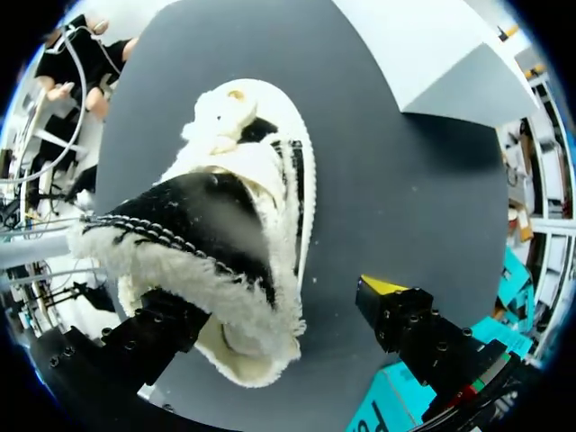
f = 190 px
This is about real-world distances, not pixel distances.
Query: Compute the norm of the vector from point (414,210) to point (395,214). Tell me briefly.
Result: Roughly 26 millimetres in a straight line.
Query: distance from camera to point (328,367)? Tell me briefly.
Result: Close to 168 millimetres.
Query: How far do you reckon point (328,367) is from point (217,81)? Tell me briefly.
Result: About 349 millimetres.
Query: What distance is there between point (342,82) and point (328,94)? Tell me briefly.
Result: Just about 26 millimetres.
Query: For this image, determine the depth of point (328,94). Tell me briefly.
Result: The depth is 164 millimetres.
